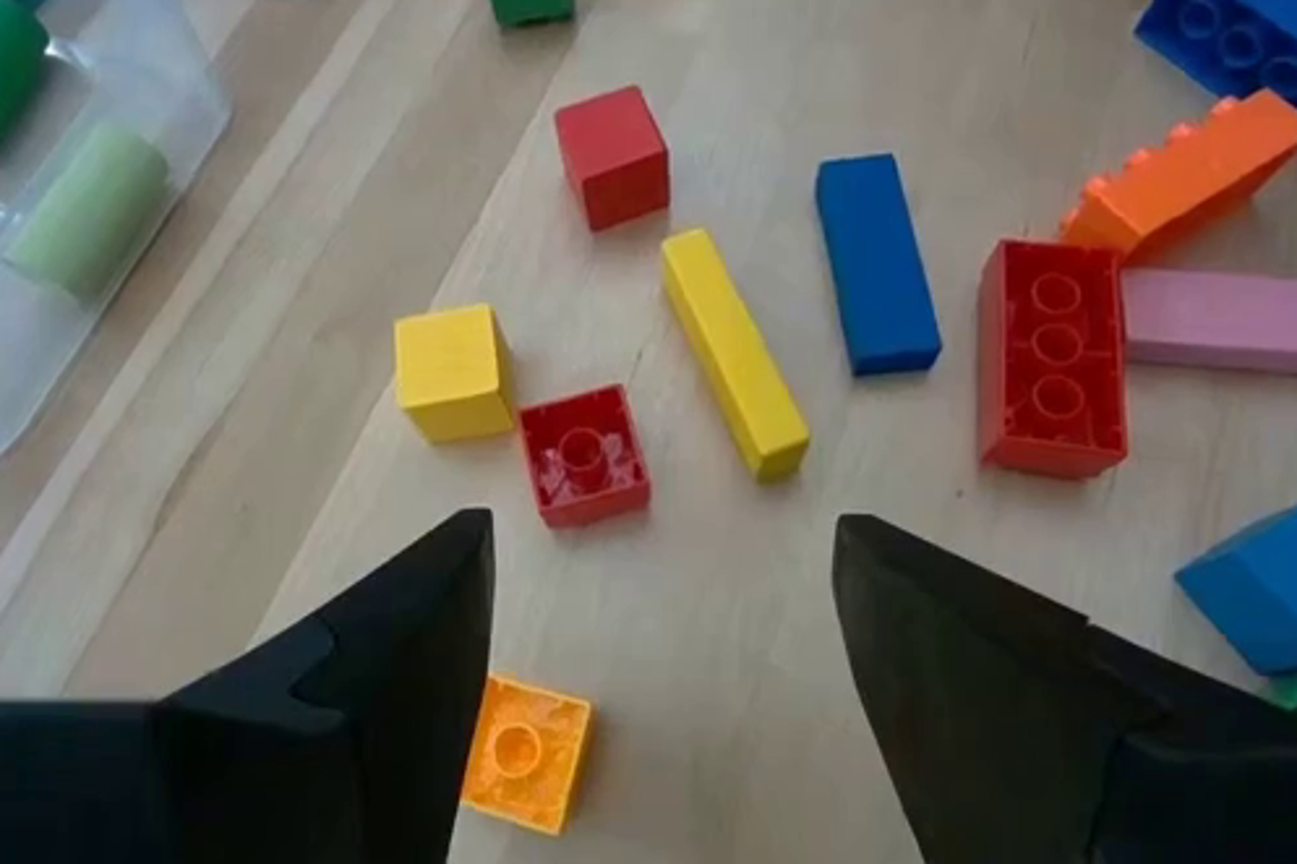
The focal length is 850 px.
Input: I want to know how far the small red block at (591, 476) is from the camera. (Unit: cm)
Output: Approximately 23.7 cm
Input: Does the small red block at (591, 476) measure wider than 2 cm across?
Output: Yes
